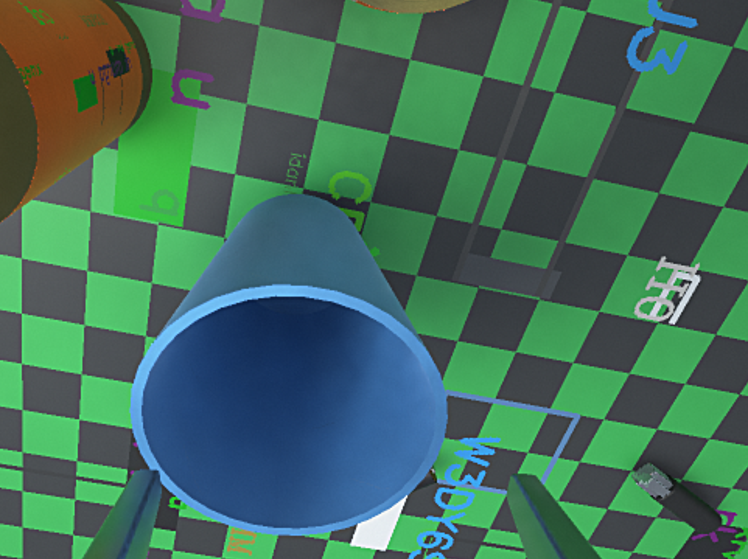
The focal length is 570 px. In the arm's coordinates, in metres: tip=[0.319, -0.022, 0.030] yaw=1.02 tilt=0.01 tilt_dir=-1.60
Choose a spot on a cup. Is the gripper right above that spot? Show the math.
Cup: pixel (290, 381)
Spot straight below the gripper: (323, 276)
Gap right in the picture ≈ -0.014 m
Gap up in the picture ≈ -0.025 m
Picture right, in the arm's axes = (cos(yaw), sin(yaw)) = (cos(1.02), sin(1.02)) = (0.523, 0.852)
Picture up, in the arm's axes = (-sin(yaw), cos(yaw)) = (-0.852, 0.523)
Move = gap right × picture right + gap up × picture up = -0.014 × (0.523, 0.852) + (-0.025) × (-0.852, 0.523) = (0.014, -0.025) m
Goal = tip + move = (0.319, -0.022) + (0.014, -0.025) = (0.333, -0.047) m
Length of the move = √(0.014² + (-0.025)²) = 0.029 m
Lined up (within 0.02 m)? 0.029 ≥ 0.02, so no
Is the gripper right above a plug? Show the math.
Plug: pixel (678, 499)
Spot straight below the gripper: (323, 276)
Gap right in the picture ≈ 0.186 m
Gap up in the picture ≈ -0.122 m
Picture right, in the arm's axes = (cos(yaw), sin(yaw)) = (cos(1.02), sin(1.02)) = (0.523, 0.852)
Picture up, in the arm's axes = (-sin(yaw), cos(yaw)) = (-0.852, 0.523)
Move = gap right × picture right + gap up × picture up = 0.186 × (0.523, 0.852) + (-0.122) × (-0.852, 0.523) = (0.201, 0.095) m
Goal = tip + move = (0.319, -0.022) + (0.201, 0.095) = (0.520, 0.073) m
Length of the move = √(0.201² + 0.095²) = 0.222 m
Lined up (within 0.02 m)? 0.222 ≥ 0.02, so no
